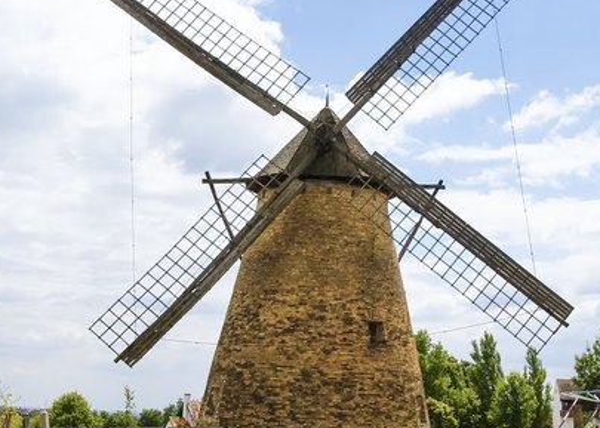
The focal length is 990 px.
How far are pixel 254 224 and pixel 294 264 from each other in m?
1.70

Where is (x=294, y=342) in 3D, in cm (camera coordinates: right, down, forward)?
(-15, 347, 2686)

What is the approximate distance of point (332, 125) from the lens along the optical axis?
2775 centimetres

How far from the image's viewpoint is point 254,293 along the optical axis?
27703mm

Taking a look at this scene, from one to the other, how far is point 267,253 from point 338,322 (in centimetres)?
280

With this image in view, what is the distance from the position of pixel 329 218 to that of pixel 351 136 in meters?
2.66

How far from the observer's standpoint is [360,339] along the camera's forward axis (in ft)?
89.1

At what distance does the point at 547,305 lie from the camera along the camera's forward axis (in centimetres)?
2693

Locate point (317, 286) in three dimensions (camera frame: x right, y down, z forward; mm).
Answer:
(495, 1987, 27245)

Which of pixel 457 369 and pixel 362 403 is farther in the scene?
pixel 457 369

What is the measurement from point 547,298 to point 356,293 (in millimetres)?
5238

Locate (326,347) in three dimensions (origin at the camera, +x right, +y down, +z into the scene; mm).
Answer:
(728, 3597, 26876)

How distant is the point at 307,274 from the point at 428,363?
2138 centimetres

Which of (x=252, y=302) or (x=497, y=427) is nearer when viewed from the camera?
(x=252, y=302)

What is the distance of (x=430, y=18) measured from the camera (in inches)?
1164

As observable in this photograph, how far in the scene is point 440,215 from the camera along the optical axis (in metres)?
27.9

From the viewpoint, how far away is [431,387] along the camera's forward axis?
153ft

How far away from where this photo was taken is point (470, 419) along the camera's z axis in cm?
5128

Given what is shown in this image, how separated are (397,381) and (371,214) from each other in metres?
4.73

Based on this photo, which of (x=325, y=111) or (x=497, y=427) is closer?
(x=325, y=111)

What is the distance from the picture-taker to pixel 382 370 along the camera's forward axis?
27.3 meters
